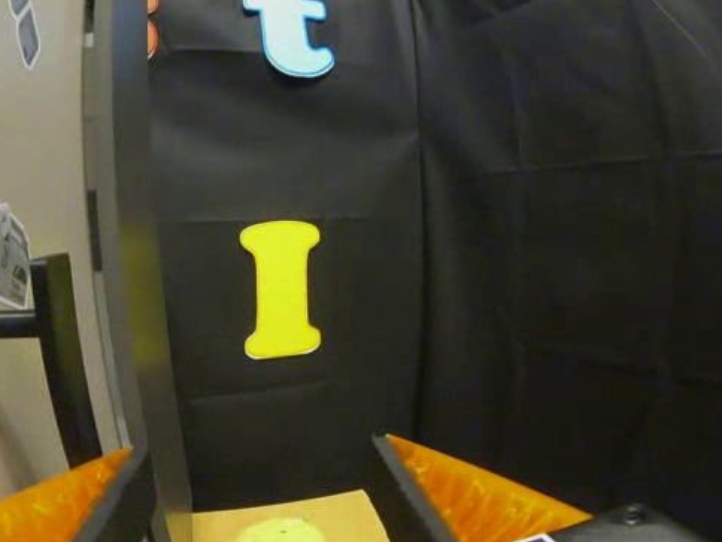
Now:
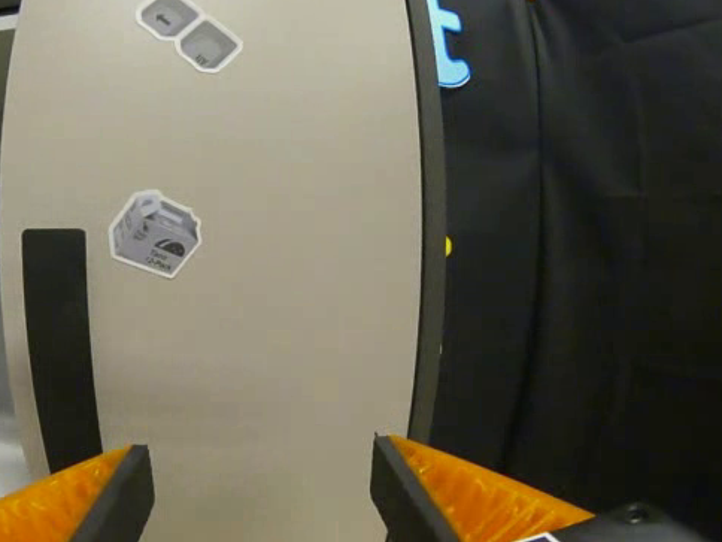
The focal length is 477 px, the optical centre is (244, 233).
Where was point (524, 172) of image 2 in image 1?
[402, 154]
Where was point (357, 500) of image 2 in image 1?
hidden
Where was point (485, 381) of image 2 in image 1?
[379, 366]
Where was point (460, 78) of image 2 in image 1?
[321, 66]
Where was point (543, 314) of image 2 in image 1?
[434, 295]
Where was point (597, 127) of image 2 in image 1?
[474, 102]
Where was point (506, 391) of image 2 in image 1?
[405, 375]
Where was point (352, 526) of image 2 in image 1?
hidden
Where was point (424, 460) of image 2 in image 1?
on the gripper
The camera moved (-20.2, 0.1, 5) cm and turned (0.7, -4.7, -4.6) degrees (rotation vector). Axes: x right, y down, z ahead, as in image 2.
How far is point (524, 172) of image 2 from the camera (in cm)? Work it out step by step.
In image 1: (402, 154)
Lens distortion: too large to triangulate
Depth by eye ≈ 104.8 cm
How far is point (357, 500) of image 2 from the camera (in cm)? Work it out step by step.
In image 1: hidden, so can't triangulate
Depth by eye ≈ 30.0 cm
